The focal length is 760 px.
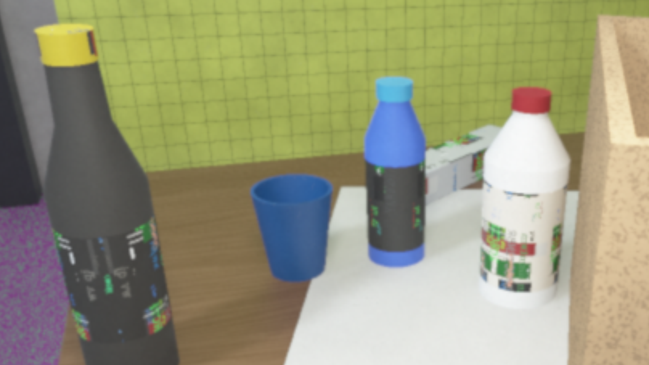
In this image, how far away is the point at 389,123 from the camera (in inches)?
24.77

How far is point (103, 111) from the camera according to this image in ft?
1.579

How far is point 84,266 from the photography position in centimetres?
49.4

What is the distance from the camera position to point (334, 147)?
1.030m

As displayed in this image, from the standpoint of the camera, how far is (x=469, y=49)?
3.329 ft

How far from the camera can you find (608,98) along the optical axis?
0.355 meters
